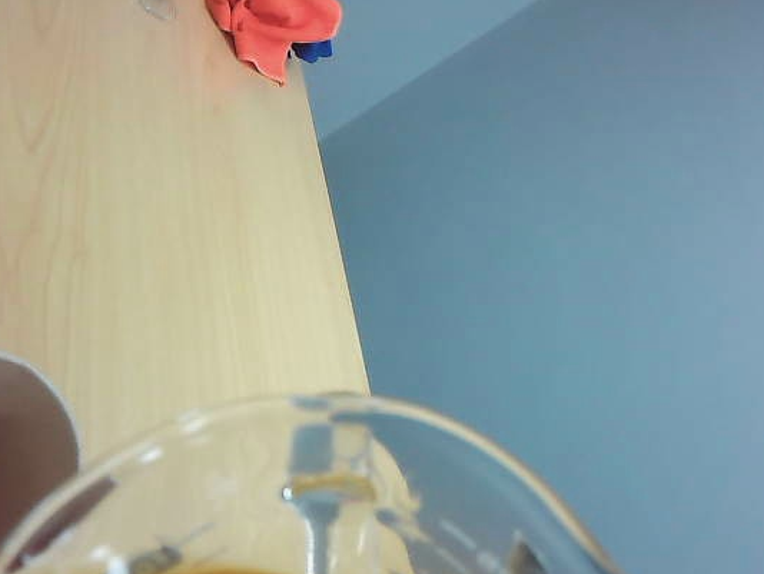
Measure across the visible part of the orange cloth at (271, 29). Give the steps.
Real size ≈ 14.9 cm
Edge pixels: (219, 29), (338, 29)
Size in pixels = 338 - 219 = 119 px
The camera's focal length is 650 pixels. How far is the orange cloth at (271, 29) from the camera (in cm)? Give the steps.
Distance = focal length * real size / size in pixels = 650 * 14.9 / 119 = 81.4 cm
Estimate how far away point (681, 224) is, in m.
1.685
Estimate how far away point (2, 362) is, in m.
0.243
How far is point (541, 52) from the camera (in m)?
2.125
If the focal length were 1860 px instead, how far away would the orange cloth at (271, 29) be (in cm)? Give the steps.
Distance = focal length * real size / size in pixels = 1860 * 14.9 / 119 = 232.9 cm
